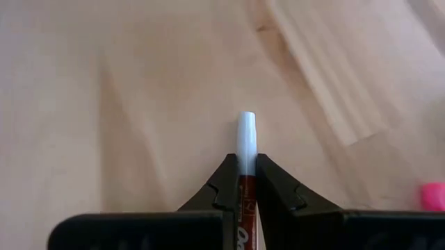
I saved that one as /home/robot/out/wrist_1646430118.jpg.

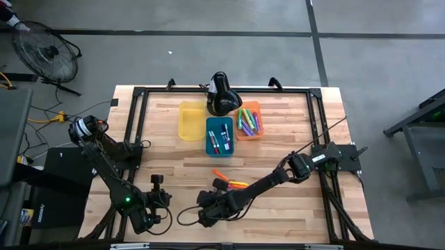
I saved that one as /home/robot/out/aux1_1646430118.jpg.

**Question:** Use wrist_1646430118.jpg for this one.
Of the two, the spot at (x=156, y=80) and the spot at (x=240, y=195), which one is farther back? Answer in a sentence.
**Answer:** The spot at (x=156, y=80) lies farther out.

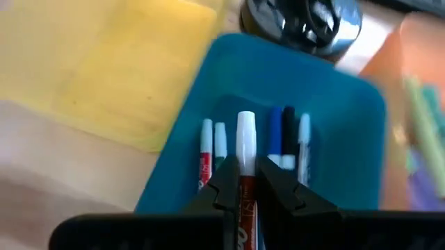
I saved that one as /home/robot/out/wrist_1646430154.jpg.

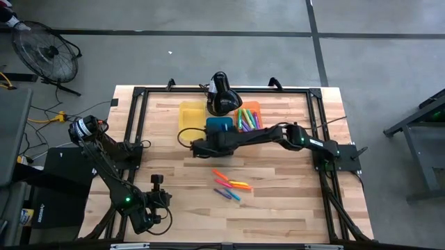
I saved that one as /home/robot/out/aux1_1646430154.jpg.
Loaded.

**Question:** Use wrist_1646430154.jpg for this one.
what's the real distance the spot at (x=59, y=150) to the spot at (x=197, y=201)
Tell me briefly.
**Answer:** ~0.167 m

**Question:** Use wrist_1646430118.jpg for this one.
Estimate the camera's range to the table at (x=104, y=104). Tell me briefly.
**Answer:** Roughly 0.115 m from the viewpoint.

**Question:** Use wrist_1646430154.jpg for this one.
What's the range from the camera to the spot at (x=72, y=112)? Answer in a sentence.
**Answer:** It's roughly 0.184 m from the lens.

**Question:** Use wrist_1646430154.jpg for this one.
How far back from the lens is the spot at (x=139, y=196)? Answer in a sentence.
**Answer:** I'd estimate 0.173 m.

